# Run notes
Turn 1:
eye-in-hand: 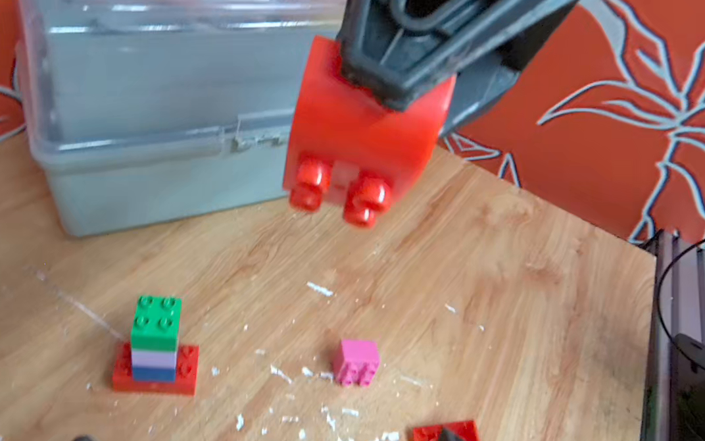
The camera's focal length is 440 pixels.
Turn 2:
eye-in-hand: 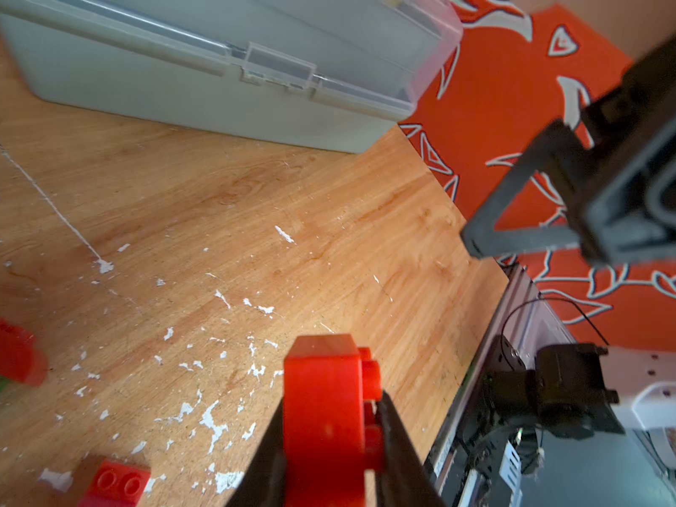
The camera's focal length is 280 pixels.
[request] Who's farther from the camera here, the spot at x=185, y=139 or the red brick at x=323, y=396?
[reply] the spot at x=185, y=139
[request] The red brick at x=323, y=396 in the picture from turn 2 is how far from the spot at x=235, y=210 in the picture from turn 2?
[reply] roughly 287 mm
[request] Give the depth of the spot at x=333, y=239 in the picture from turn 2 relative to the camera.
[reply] roughly 383 mm
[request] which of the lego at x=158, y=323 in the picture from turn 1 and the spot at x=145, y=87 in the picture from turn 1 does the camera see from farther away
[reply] the spot at x=145, y=87 in the picture from turn 1
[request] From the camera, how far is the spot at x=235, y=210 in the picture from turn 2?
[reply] roughly 323 mm
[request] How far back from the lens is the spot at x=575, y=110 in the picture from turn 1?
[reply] roughly 716 mm
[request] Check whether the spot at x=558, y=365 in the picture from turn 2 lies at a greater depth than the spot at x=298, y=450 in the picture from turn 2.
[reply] yes
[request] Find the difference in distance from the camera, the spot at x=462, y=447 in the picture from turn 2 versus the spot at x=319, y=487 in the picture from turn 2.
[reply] roughly 298 mm
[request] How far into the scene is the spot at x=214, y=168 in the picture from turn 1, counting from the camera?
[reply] roughly 438 mm
